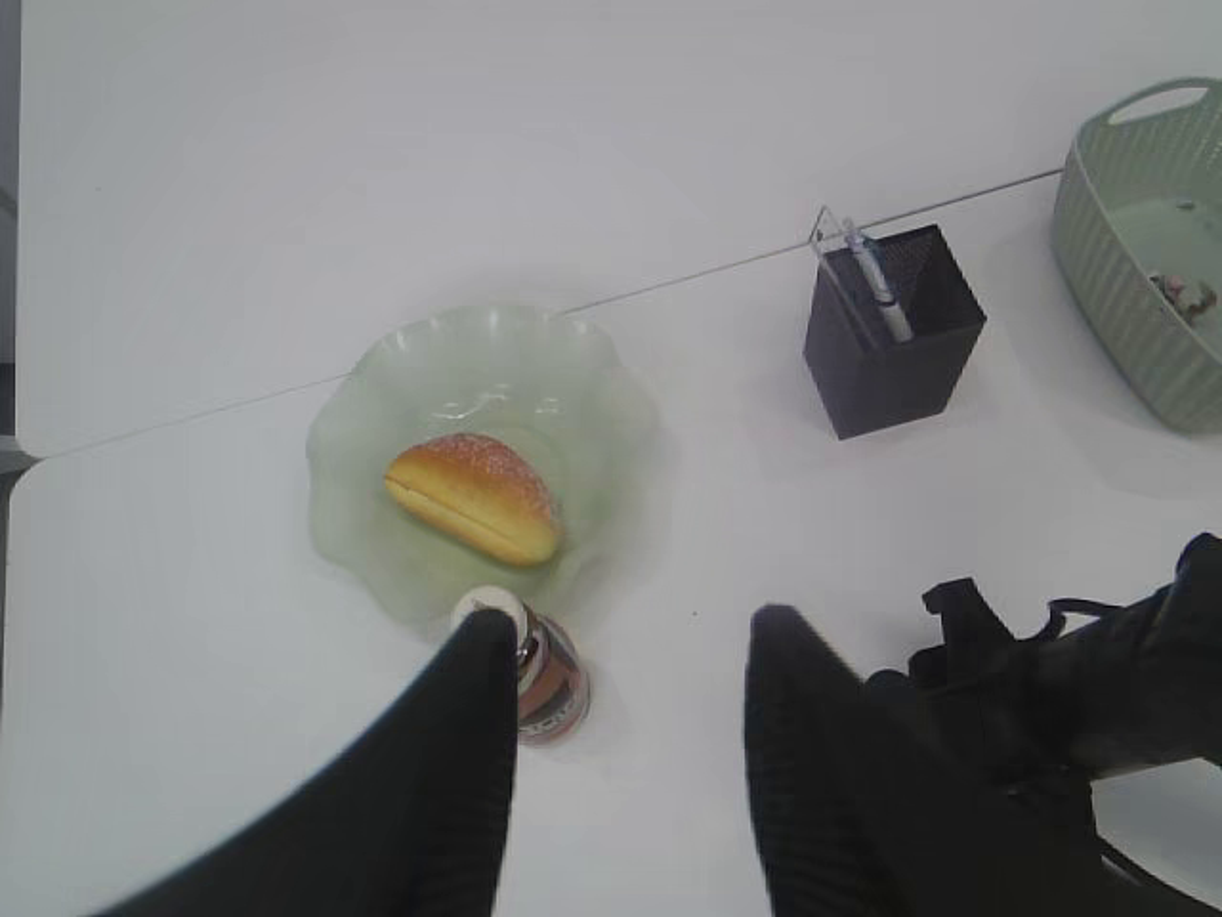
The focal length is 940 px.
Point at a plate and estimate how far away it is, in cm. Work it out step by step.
Position in the image: (516, 373)
Edge pixels: (310, 468), (640, 459)
Span in pixels = sqrt((640 - 310)**2 + (468 - 459)**2) = 330 px
True span ~ 20.3 cm
Distance = focal length * true span / span in pixels = 940 * 20.3 / 330 = 57.8 cm
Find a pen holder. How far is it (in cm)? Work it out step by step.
Position in the image: (875, 383)
Edge pixels: (807, 344), (975, 298)
Span in pixels = sqrt((975 - 807)**2 + (344 - 298)**2) = 174 px
True span ~ 10.9 cm
Distance = focal length * true span / span in pixels = 940 * 10.9 / 174 = 58.9 cm
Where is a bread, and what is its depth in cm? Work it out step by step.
Position in the image: (464, 482)
Edge pixels: (406, 451), (560, 534)
Span in pixels = sqrt((560 - 406)**2 + (534 - 451)**2) = 175 px
True span ~ 10.7 cm
Distance = focal length * true span / span in pixels = 940 * 10.7 / 175 = 57.5 cm
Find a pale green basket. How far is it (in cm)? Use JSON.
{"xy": [1138, 199], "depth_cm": 66.6}
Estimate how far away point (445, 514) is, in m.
0.56
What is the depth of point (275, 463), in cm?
64.5
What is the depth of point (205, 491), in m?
0.64
